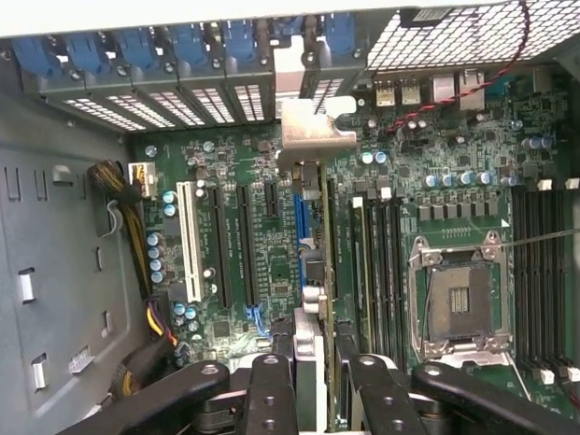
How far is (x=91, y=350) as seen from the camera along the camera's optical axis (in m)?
0.196

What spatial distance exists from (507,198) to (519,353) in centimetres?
12.0

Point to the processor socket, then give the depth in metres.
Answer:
[459,296], 0.278 metres

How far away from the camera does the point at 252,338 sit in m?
0.276

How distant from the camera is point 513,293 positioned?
28.1 centimetres

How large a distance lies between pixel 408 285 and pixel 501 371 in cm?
10.3

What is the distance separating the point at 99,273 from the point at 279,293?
12.3 centimetres

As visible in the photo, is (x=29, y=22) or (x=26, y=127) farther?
(x=26, y=127)

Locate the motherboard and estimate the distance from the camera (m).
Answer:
(438, 180), 0.272 m

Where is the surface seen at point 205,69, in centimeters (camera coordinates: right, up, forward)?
(-3.6, 6.4, 15.8)

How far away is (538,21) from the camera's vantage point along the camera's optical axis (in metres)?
0.176

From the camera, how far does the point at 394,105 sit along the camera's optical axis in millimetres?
262

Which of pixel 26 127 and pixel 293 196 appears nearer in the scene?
pixel 26 127

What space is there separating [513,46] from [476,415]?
0.204m

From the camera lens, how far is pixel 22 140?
157mm

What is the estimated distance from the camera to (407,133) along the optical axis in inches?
10.60

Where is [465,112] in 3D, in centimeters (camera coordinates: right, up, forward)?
(12.0, 7.2, 25.2)

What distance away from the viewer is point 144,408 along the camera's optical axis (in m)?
0.082

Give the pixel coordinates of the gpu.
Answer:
(310, 274)
